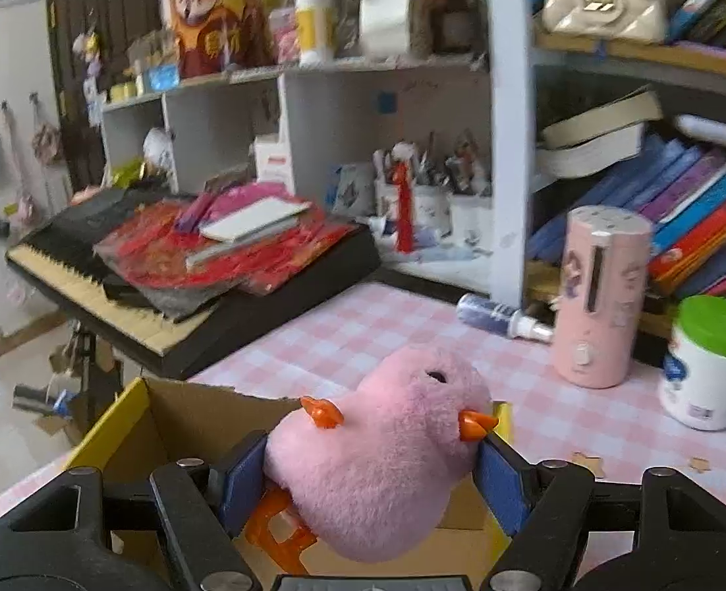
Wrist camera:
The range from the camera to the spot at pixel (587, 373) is 43.6cm.
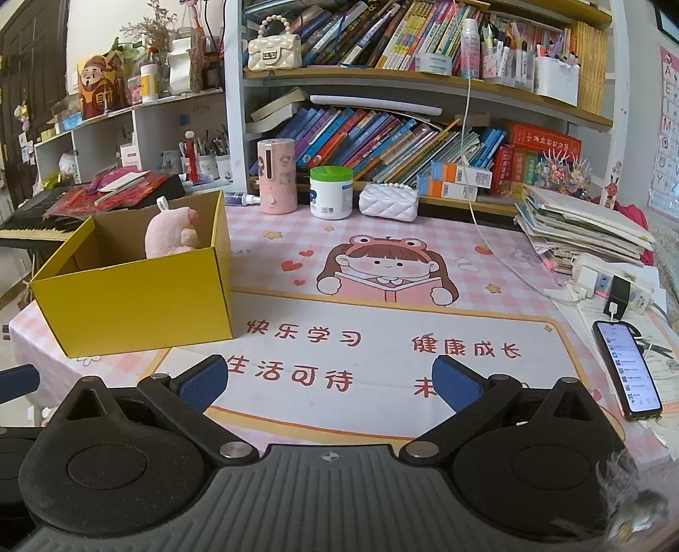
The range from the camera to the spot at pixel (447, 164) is 65.7cm.
